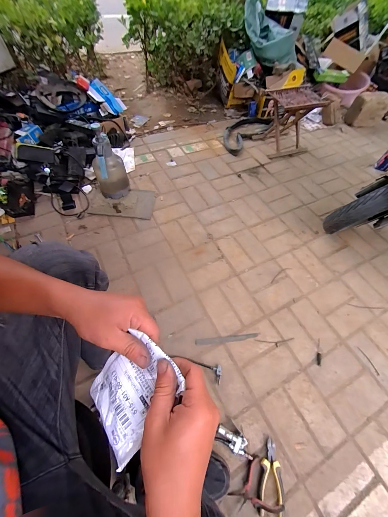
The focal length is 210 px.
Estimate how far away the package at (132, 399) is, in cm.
23.9
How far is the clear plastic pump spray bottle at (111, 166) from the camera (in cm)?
96.4
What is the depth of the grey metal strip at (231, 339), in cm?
73.0
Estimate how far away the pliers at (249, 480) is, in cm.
51.2
